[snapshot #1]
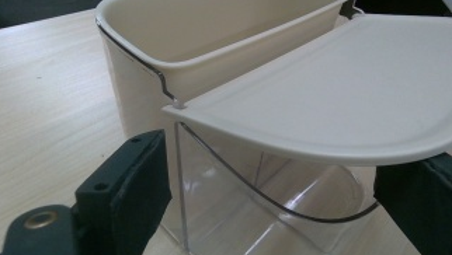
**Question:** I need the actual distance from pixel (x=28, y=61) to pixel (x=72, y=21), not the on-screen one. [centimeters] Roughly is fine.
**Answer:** About 11 centimetres

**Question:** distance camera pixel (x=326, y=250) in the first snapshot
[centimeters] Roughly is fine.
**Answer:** About 21 centimetres

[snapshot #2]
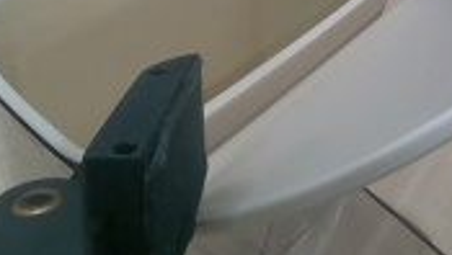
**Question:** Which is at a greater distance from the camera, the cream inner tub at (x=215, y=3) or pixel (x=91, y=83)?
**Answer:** The cream inner tub at (x=215, y=3)

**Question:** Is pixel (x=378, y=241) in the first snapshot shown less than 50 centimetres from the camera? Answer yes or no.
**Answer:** Yes

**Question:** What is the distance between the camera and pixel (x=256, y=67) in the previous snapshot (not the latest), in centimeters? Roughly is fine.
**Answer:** About 15 centimetres

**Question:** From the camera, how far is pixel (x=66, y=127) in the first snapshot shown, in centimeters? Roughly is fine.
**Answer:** About 28 centimetres

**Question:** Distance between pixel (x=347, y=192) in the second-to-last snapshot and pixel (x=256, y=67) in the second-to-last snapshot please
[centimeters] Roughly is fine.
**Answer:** About 16 centimetres

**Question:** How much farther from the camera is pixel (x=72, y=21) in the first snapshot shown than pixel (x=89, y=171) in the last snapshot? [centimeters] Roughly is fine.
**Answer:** 36 centimetres

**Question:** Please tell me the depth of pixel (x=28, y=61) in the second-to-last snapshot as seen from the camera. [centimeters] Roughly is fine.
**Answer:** About 35 centimetres

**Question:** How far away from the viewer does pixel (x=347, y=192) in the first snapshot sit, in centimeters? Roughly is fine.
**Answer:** About 25 centimetres

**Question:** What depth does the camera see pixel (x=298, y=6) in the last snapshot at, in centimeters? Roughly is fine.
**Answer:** About 24 centimetres

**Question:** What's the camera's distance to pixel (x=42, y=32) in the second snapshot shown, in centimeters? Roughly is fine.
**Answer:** About 17 centimetres

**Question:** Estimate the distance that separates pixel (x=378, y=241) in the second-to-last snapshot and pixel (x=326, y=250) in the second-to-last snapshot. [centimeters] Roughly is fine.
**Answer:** About 4 centimetres

